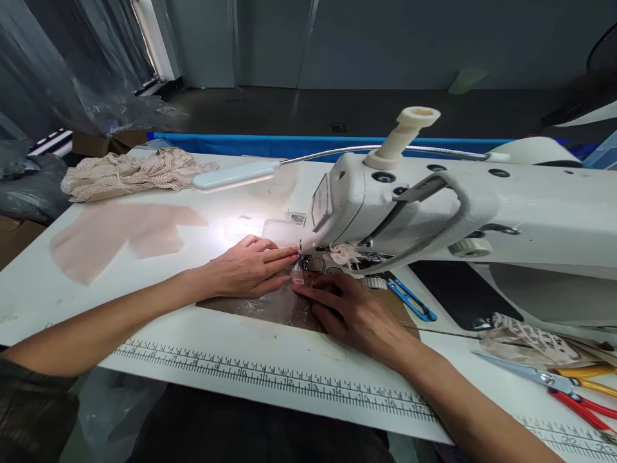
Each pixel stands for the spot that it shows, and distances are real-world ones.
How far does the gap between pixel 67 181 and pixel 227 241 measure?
1.041ft

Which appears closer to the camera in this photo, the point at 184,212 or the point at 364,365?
the point at 364,365

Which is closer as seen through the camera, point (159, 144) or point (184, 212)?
point (184, 212)

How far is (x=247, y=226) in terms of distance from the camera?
34.1 centimetres

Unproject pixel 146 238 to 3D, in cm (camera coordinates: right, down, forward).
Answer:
(-26.4, 1.7, 27.3)

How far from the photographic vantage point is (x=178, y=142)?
48.6cm

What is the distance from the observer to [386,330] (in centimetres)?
24.9

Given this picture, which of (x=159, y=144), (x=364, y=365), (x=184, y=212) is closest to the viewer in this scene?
(x=364, y=365)

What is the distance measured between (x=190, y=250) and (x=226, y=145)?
44.9 cm

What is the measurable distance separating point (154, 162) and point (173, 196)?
0.087 m

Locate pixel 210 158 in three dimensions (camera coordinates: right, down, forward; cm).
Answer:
(-21.8, -22.6, 41.5)

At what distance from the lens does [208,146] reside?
0.515 meters

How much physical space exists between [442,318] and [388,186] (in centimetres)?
29.3

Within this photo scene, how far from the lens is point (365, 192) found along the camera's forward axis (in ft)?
0.436

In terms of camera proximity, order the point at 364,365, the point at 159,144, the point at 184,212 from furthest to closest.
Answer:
the point at 159,144 → the point at 184,212 → the point at 364,365

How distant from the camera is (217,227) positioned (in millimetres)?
323

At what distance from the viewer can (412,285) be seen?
351 mm

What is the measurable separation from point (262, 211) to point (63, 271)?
34.8 centimetres

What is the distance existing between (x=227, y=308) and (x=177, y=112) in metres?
2.357

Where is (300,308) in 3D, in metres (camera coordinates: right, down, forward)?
(-0.012, 0.137, 0.283)

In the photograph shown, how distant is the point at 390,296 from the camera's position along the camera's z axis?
0.329 metres

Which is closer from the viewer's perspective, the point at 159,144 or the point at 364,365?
the point at 364,365

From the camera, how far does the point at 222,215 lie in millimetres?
341
